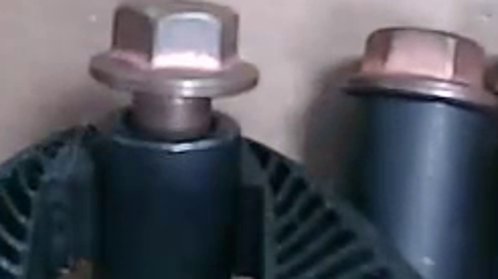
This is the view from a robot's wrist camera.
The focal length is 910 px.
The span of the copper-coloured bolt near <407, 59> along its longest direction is 0.016m.
